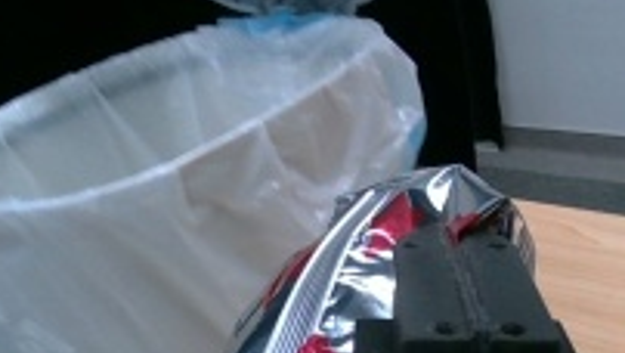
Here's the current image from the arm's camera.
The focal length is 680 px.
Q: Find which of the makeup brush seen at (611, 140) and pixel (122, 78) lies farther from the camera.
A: not found
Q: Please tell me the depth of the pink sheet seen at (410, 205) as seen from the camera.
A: can't see any pink sheet
Q: What's the distance from my viewpoint to pixel (601, 314)?
A: 45.1 centimetres
Q: Give the depth of the lined bin seen at (140, 212) relative to the camera.
A: 23.0 centimetres
